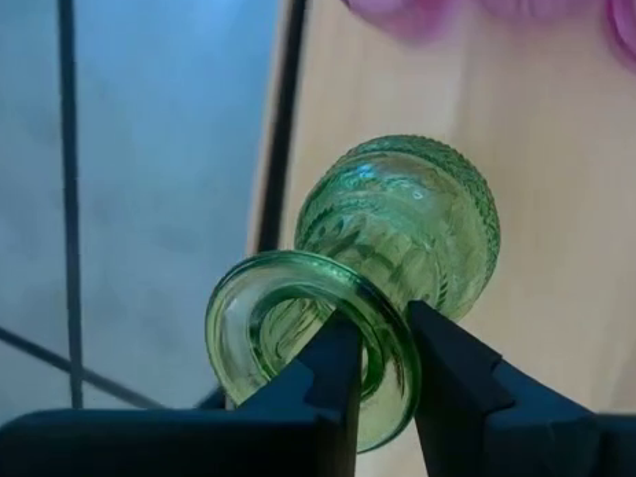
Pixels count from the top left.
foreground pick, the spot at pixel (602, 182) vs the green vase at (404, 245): green vase at (404, 245)
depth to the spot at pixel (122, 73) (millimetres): 1365
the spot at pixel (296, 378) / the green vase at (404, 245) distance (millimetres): 66
